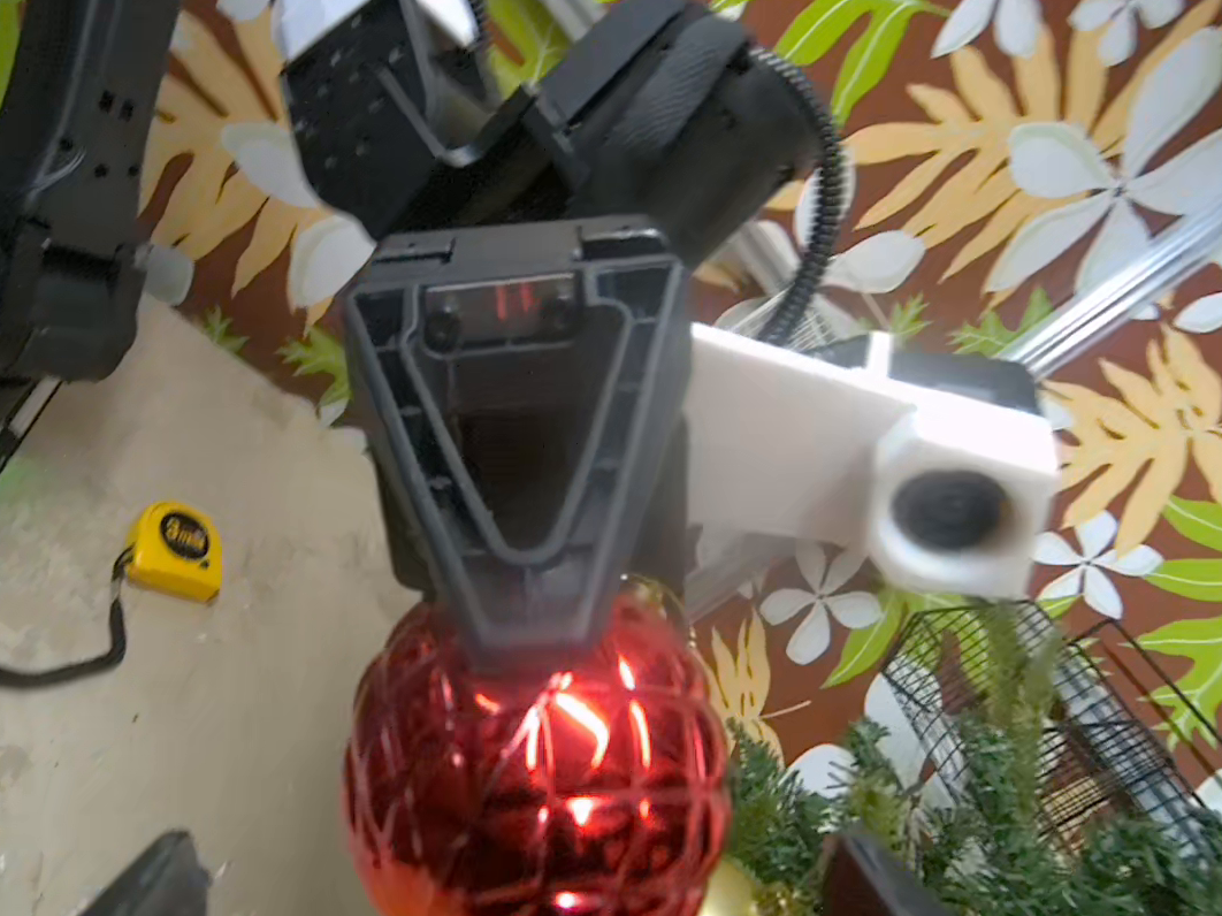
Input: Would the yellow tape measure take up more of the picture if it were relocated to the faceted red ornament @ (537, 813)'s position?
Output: Yes.
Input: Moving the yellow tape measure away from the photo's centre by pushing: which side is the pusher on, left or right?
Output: Right.
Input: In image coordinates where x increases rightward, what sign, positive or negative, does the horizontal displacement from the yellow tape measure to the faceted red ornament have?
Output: Positive.
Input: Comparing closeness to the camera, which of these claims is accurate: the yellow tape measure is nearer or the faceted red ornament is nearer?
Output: The faceted red ornament is nearer.
